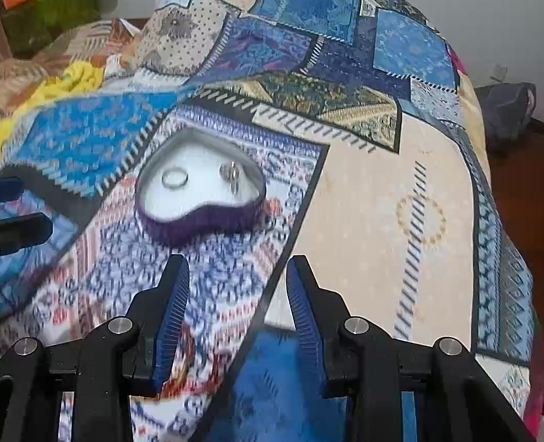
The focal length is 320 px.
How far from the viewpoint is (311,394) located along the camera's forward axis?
166mm

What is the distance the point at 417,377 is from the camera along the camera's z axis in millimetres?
71

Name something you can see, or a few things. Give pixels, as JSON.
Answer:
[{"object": "plain silver ring", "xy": [175, 178]}]

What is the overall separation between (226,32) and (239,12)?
85mm

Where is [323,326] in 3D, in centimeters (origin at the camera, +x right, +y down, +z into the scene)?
(1.5, 2.9, 8.5)

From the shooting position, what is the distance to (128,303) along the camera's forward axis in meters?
0.20

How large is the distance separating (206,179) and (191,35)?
0.51 metres

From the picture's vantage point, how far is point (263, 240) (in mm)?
253

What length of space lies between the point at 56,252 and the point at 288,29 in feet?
2.07

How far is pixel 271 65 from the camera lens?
50.4 cm

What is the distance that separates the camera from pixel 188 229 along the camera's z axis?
230 millimetres

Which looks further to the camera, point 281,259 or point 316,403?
point 281,259

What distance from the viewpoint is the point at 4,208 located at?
23.4 centimetres

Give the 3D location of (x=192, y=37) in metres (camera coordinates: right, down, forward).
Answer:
(-0.163, -0.390, 0.587)

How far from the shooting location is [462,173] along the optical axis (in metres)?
0.31

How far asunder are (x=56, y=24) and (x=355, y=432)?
1746mm

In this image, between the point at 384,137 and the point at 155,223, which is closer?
the point at 155,223

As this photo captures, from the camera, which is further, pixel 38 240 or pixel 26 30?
pixel 26 30
